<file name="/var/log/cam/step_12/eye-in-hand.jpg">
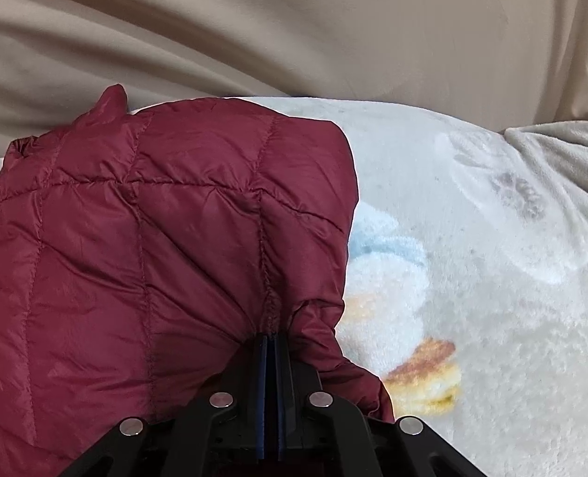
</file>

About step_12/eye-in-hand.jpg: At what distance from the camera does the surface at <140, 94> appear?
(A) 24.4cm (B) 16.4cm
(A) 24.4cm
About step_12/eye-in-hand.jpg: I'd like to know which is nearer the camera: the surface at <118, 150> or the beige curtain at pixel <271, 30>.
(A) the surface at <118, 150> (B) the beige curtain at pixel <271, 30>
(A) the surface at <118, 150>
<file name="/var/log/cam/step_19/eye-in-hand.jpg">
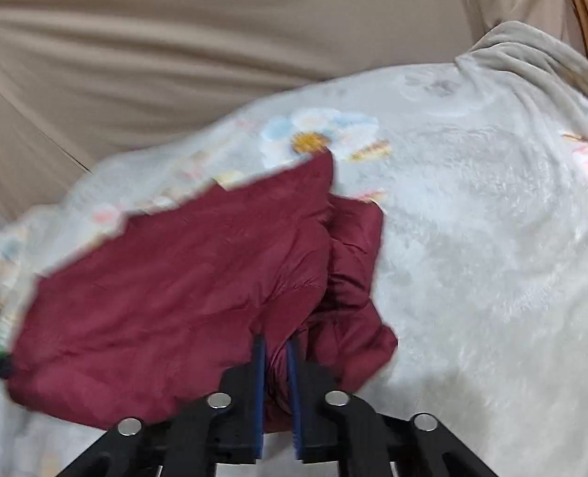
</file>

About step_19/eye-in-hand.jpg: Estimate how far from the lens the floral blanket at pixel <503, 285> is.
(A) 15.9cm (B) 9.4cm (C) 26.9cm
(A) 15.9cm
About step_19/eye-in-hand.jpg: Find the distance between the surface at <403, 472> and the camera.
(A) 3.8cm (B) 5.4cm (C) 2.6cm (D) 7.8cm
(B) 5.4cm
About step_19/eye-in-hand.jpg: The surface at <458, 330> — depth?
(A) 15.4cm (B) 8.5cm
(A) 15.4cm
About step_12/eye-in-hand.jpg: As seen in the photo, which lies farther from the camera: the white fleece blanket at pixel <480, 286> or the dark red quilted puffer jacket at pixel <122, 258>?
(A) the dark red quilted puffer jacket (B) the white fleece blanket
(B) the white fleece blanket
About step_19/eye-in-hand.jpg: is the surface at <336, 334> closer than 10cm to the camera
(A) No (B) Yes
(A) No
